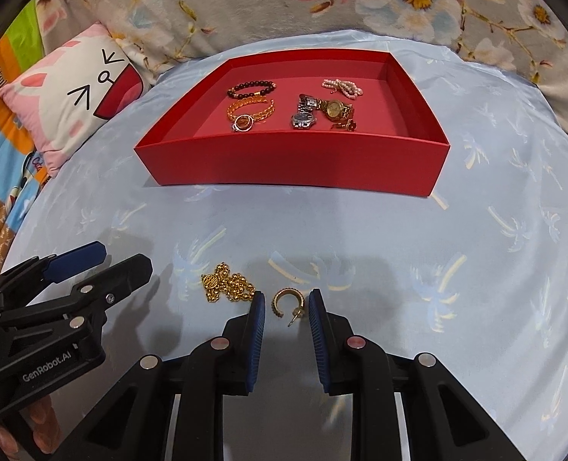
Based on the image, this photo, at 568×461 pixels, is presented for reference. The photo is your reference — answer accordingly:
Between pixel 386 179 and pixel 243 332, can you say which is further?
pixel 386 179

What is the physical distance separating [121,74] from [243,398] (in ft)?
2.30

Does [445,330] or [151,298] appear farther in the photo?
[151,298]

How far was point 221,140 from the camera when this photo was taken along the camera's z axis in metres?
0.15

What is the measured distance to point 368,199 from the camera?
16.0 centimetres

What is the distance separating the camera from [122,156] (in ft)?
0.88

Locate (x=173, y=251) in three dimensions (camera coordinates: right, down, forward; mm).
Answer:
(-81, 15, 160)

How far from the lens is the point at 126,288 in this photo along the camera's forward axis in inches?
4.09

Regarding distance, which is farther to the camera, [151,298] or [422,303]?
[151,298]

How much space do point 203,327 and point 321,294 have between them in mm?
72

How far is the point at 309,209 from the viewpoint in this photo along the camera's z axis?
163mm

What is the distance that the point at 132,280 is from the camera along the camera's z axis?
0.11 metres

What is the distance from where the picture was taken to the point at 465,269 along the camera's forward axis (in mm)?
118

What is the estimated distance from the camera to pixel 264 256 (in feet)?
0.48

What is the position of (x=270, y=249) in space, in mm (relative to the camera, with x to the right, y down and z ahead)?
(-9, 12, 149)

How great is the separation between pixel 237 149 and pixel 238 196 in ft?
0.13

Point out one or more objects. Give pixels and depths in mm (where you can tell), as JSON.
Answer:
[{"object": "small gold hoop earring", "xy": [287, 299]}, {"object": "red cardboard tray", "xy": [292, 168], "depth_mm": 161}]

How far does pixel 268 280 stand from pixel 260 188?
7.6 cm
